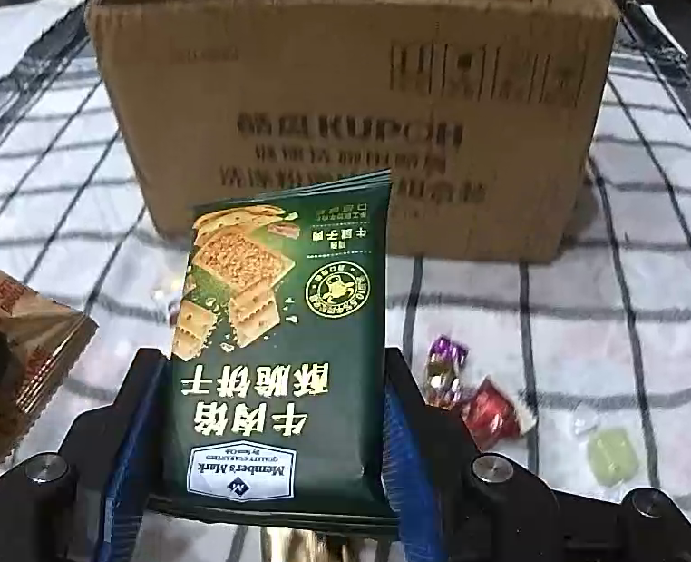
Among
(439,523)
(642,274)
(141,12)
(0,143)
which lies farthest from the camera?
(0,143)

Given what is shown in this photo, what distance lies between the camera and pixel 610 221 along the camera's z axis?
32.3cm

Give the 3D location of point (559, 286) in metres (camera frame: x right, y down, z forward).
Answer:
(0.119, 0.005, 0.295)

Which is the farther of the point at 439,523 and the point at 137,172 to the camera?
the point at 137,172

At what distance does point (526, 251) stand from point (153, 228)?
0.718 feet

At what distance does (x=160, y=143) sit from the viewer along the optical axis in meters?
0.26

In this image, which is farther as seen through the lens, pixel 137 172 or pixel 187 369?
pixel 137 172

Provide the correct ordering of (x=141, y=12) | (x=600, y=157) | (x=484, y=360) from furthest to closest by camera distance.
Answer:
(x=600, y=157) → (x=484, y=360) → (x=141, y=12)

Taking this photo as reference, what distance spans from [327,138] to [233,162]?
2.03 inches

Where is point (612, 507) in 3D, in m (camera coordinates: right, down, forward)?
(0.045, 0.038, 0.080)

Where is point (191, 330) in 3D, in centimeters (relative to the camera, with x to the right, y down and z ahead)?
(-3.2, 1.1, 11.6)

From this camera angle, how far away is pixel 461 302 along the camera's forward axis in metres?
0.29

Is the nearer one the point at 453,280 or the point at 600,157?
the point at 453,280

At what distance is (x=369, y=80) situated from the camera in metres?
0.22

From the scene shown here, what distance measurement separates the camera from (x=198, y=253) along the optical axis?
5.03 inches

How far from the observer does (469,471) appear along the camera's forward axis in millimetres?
84

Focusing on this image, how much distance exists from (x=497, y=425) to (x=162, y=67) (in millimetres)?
213

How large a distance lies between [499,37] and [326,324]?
0.15m

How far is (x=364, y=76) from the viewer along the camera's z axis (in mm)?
220

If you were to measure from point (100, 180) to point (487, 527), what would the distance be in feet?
1.20

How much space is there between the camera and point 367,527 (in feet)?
0.32

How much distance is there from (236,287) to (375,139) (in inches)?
5.74

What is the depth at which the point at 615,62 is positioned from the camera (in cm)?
45.7
